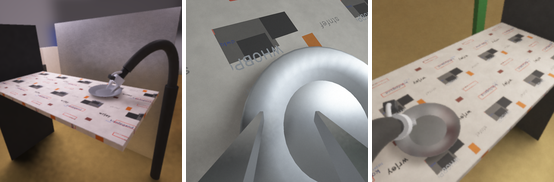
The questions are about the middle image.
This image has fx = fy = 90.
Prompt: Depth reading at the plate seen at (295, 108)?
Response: 5.2 inches or so.

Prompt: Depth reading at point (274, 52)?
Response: I'd estimate 6.1 inches.

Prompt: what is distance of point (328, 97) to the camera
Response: That's 5.8 inches.

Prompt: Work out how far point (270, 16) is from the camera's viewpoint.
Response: 6.9 inches or so.

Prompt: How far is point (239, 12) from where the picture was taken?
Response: Close to 6.5 inches.

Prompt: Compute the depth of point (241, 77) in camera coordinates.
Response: It's roughly 5.3 inches from the lens.

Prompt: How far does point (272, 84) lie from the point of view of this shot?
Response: Depth: 4.9 inches.

